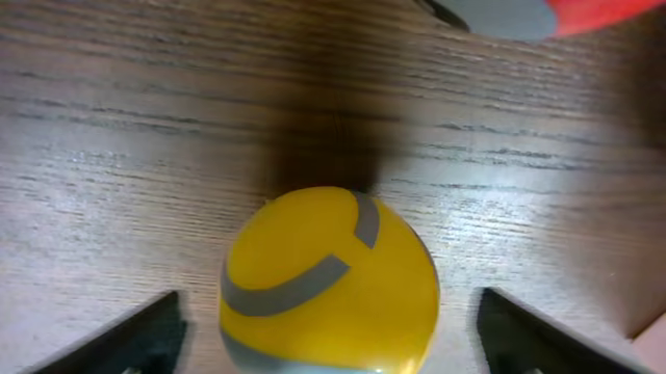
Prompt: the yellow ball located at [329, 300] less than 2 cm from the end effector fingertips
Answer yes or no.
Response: no

